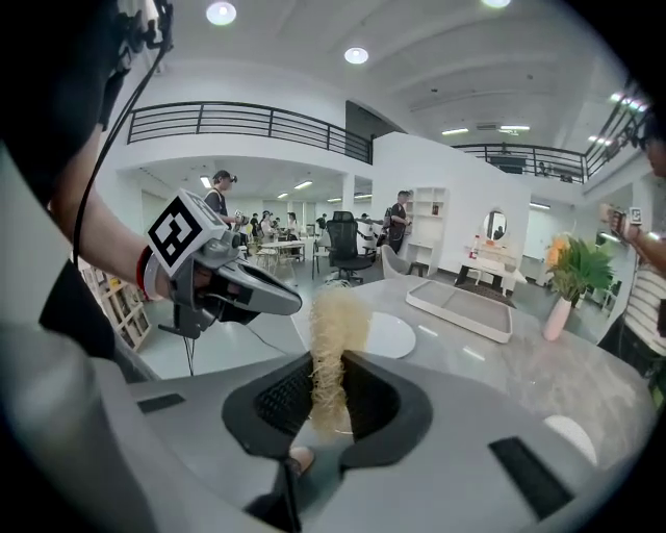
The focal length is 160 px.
Estimate the camera's range to the point at (244,359).
a) 5.0ft
b) 3.4ft
Answer:
b) 3.4ft
Estimate the camera's range to the point at (403,198).
a) 4.8ft
b) 9.6ft
Answer:
b) 9.6ft
Estimate the camera's range to the point at (289,207).
a) 30.5ft
b) 14.1ft
Answer:
b) 14.1ft
Estimate the camera's range to the point at (447,151).
a) 3.8ft
b) 15.8ft
c) 32.1ft
d) 7.7ft
Answer:
d) 7.7ft
Estimate the camera's range to the point at (445,218).
a) 2.0ft
b) 4.3ft
c) 8.9ft
Answer:
c) 8.9ft
